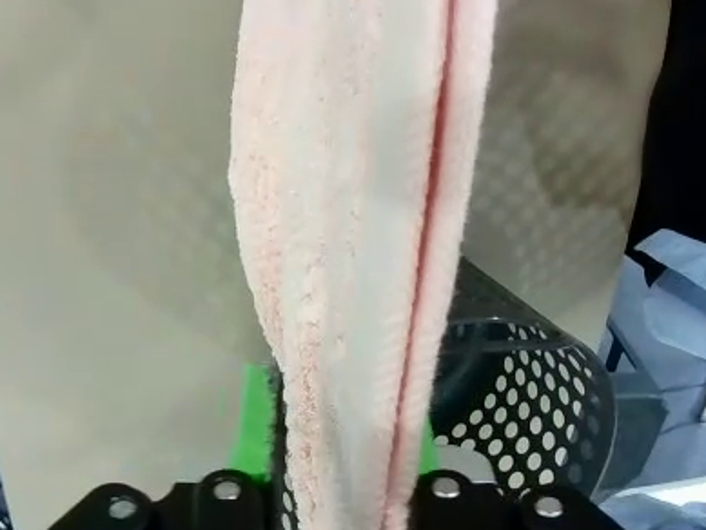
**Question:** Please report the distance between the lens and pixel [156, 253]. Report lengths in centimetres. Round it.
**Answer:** 52

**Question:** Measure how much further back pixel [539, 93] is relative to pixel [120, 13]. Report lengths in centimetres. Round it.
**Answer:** 8

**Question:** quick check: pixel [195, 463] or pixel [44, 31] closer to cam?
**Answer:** pixel [44, 31]

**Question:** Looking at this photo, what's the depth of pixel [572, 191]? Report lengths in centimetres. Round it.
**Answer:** 56

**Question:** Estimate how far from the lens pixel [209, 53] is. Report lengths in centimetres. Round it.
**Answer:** 47

